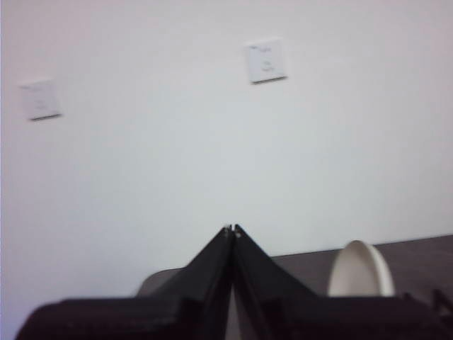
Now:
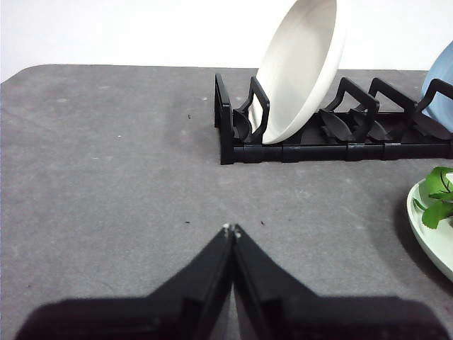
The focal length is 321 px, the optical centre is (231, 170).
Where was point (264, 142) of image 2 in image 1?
out of view
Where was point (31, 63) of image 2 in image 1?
[146, 271]
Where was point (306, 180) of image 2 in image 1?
out of view
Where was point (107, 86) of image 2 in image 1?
hidden
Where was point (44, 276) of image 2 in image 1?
out of view
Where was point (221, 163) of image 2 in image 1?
out of view
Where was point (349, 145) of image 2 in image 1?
out of view
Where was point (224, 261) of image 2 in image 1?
on the gripper
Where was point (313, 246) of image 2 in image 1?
out of view
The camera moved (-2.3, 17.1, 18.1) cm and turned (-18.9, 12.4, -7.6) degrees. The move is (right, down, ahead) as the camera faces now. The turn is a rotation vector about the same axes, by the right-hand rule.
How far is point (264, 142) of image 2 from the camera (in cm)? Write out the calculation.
In image 1: out of view, so can't triangulate
Depth by eye: about 40.3 cm
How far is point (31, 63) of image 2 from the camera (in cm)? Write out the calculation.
In image 1: (146, 271)
Lens distortion: small
With the camera's turn undone = (146, 271) rotated by (18.9, -12.4, 7.6) degrees = (65, 148)
Parallax in y = 148 - 63 = 85 px
Pixels from centre = 148 - 170 = -22 px
Depth = (focal length * move down - pixels from centre * move ahead) / parallax = (321 * 17.1 - (-22) * 18.1) / 85 = (5489.1 - (-398.2)) / 85 = 5887.3 / 85 = 69.3 cm
